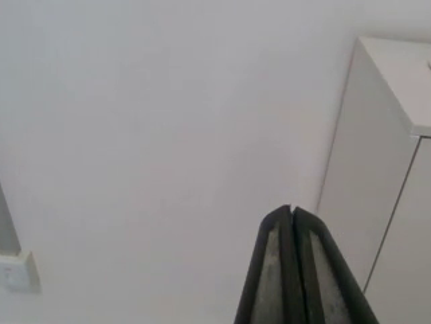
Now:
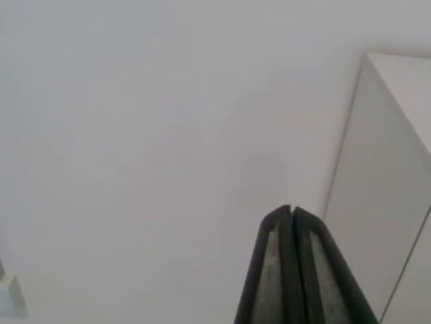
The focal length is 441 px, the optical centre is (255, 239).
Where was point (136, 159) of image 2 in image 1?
[146, 139]
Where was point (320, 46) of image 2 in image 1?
[316, 31]
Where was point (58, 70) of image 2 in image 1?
[75, 55]
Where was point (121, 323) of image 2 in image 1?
[131, 298]
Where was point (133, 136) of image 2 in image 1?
[144, 117]
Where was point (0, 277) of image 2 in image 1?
[17, 253]
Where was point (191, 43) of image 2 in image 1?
[198, 29]
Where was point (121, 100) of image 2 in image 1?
[133, 83]
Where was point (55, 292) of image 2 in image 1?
[69, 268]
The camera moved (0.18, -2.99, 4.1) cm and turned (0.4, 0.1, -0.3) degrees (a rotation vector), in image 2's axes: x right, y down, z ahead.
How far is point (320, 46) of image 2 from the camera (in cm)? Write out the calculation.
Match in image 1: (316, 31)
Lens distortion: small
Corrected for the turn = (316, 31) rotated by (-0.4, -0.1, 0.3) degrees = (316, 35)
Shift in y = 35 − 46 = -11 px
Pixels from centre = 35 − 239 = -204 px
Depth = (focal length × move down − pixels from centre × move ahead) / shift = (441 × (-2.99) − (-204) × 4.1) / (-11) = (-1318.59 − (-836.4)) / (-11) = -482.19 / (-11) = 43.8 cm
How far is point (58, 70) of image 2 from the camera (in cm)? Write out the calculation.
Match in image 1: (75, 55)
Lens distortion: small
Corrected for the turn = (75, 55) rotated by (-0.4, -0.1, 0.3) degrees = (76, 58)
Shift in x = 76 − 58 = 18 px
Pixels from centre = 76 − 255 = -179 px
Depth = (focal length × move right − pixels from centre × move ahead) / shift = (441 × 0.18 − (-179) × 4.1) / 18 = (79.38 − (-733.9)) / 18 = 813.28 / 18 = 45.2 cm
